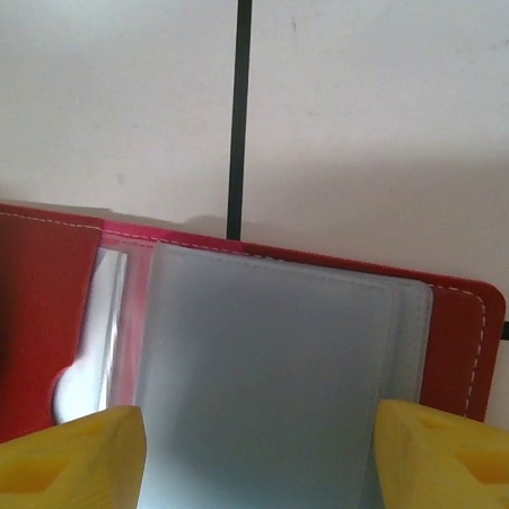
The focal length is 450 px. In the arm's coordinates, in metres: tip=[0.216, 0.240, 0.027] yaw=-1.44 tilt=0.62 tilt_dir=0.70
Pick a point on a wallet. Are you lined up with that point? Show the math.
Wallet: at (24, 281)
Where the gripper would land if it went straight down: (262, 423)
Error right in the picture ≈ -0.078 m
Error up in the picture ≈ 0.031 m
Picture right, in the arm's axes = (cos(yaw), sin(yaw)) = (cos(-1.44), sin(-1.44)) = (0.130, -0.991)
Picture up, in the arm's axes = (-sin(yaw), cos(yaw)) = (0.991, 0.130)
Move = error right × picture right + error up × picture up = -0.078 × (0.130, -0.991) + 0.031 × (0.991, 0.130) = (0.021, 0.081) m
New position = tip + move = (0.216, 0.240) + (0.021, 0.081) = (0.237, 0.321) m
Length of the move = √(0.021² + 0.081²) = 0.084 m
Lined up (within 0.02 m)? 0.084 ≥ 0.02, so no
